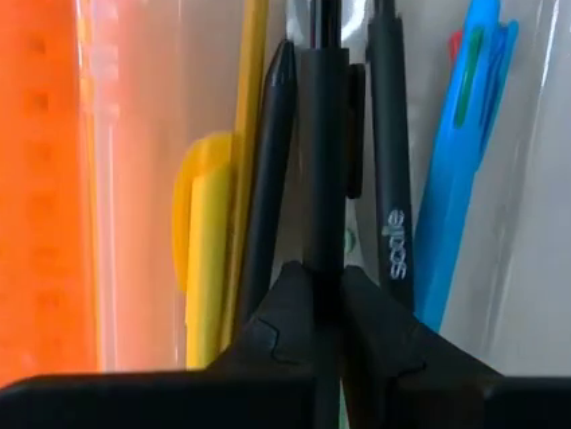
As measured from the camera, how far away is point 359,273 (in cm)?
10.0

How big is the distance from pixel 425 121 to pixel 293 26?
49mm

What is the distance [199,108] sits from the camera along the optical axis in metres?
0.135

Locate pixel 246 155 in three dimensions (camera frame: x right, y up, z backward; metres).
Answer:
(-0.012, 0.018, -0.131)

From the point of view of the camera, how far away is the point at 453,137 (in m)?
0.122

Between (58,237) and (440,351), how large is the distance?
128 mm

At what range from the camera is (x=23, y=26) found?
131 millimetres

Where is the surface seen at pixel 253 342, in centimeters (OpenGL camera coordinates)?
(-0.5, -2.0, -6.8)

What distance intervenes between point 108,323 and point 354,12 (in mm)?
126

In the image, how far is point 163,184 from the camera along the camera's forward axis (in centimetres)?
13.6

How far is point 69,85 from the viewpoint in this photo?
5.31 inches

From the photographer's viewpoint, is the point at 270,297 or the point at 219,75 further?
the point at 219,75

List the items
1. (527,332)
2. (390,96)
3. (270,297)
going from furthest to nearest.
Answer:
(527,332) → (390,96) → (270,297)

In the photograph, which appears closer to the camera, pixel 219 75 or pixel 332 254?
pixel 332 254

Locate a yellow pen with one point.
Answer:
(212, 223)

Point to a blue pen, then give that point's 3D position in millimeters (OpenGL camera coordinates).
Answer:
[458, 158], at (49, 16, -122)

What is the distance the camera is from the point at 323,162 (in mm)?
94

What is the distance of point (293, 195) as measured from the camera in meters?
0.135

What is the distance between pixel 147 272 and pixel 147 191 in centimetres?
2.5
